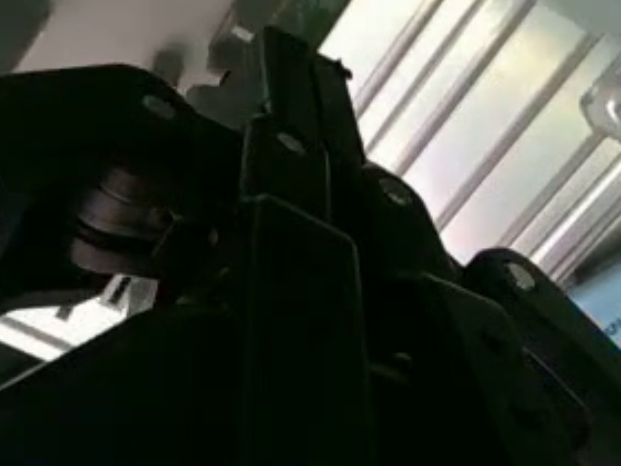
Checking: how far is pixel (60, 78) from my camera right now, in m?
0.107 meters

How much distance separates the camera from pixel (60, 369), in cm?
7.7 centimeters

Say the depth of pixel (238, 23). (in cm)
41.0 centimeters

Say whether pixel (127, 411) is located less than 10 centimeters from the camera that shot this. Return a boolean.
true

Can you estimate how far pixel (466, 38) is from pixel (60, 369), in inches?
15.6 inches

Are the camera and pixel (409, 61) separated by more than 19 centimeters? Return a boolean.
true

